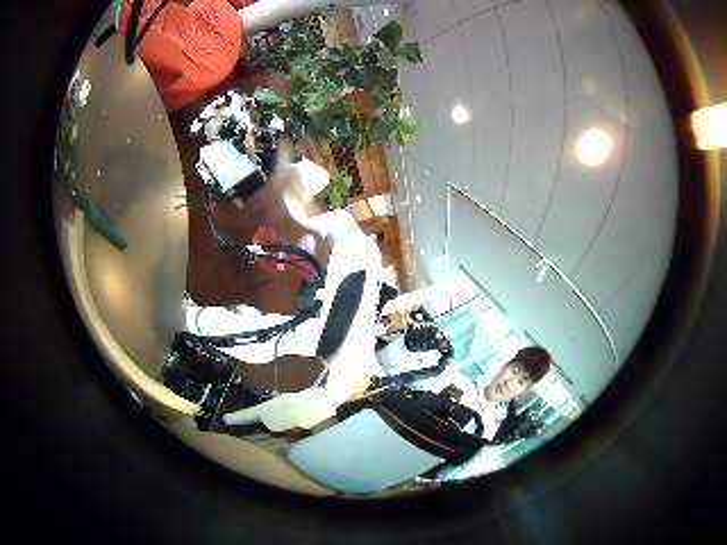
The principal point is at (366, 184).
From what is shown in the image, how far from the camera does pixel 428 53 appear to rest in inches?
92.13

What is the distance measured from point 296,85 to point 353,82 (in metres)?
1.07

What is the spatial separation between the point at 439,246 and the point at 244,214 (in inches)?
156.99

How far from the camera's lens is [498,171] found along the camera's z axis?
171.0 centimetres

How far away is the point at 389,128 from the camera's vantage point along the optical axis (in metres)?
1.86

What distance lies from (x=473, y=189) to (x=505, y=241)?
2.836 feet

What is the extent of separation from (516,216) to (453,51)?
225.5cm

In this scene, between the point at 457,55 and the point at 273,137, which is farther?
the point at 457,55

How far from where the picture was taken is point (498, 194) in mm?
1779

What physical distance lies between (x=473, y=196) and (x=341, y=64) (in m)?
2.48

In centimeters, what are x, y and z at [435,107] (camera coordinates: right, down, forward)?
(119.8, -133.8, 273.2)

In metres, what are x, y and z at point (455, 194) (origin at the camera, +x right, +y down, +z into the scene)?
(1.550, 0.170, 2.791)

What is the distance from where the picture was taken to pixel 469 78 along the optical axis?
1.74m

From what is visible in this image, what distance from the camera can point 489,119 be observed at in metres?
1.65

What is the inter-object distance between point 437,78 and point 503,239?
2576mm

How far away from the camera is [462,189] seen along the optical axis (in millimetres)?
2551

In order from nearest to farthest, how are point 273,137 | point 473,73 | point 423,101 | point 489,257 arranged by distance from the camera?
point 273,137 → point 473,73 → point 489,257 → point 423,101

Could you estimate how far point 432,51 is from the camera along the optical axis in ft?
7.25

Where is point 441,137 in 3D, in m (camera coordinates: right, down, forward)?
(1.317, -0.822, 2.802)

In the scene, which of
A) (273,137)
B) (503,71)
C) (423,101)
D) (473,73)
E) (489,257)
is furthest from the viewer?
(423,101)

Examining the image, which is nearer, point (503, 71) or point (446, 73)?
point (503, 71)

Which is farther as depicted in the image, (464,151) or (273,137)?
(464,151)

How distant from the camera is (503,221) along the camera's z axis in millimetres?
1755
